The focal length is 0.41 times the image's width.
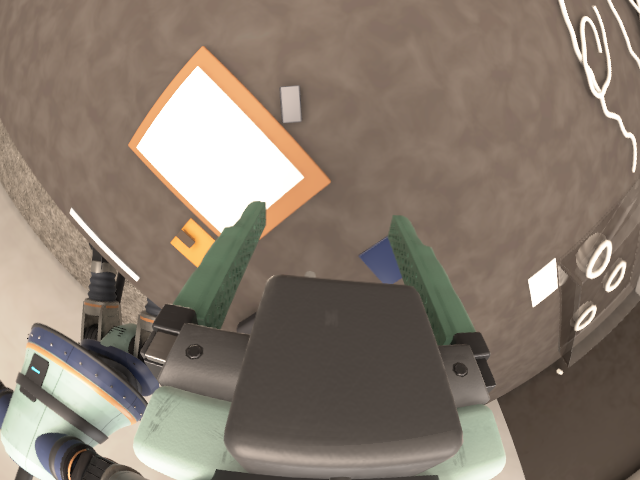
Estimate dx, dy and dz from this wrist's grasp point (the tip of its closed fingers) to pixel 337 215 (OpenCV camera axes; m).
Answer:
(0.016, -0.017, 0.152)

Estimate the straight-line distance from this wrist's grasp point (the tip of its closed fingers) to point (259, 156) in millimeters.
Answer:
152

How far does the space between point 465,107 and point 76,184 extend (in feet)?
1.857

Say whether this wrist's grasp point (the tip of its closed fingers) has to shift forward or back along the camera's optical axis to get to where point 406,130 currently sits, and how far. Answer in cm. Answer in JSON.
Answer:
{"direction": "forward", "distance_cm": 9.8}

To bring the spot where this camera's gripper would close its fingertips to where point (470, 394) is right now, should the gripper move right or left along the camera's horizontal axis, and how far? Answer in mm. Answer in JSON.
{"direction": "right", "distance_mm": 31}

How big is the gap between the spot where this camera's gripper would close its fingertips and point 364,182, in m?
0.149

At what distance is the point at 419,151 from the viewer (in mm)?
278

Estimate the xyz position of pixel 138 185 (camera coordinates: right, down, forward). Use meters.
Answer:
(-0.248, -0.074, 0.294)

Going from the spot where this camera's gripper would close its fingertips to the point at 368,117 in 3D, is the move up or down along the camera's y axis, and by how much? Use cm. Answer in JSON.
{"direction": "up", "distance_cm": 12.0}

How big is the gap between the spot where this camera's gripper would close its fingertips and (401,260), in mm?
55

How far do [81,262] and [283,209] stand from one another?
1.805m

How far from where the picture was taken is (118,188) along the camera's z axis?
0.964 ft

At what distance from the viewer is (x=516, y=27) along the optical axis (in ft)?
0.602

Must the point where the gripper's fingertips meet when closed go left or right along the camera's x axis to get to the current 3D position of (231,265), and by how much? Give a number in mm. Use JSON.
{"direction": "left", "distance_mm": 42}

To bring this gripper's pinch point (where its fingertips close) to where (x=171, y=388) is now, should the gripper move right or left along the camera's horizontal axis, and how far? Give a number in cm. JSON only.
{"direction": "left", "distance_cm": 3.9}

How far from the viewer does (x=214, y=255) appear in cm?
10.7

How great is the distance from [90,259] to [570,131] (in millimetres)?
2101

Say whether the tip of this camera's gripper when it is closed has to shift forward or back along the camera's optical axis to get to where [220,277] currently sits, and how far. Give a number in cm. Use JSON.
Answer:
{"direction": "back", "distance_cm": 7.2}

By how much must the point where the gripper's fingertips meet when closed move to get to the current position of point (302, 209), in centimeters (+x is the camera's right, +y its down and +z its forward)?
(-2.7, -2.4, 14.8)

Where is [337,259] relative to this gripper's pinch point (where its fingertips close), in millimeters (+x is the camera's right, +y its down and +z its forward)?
(18, 40, 185)
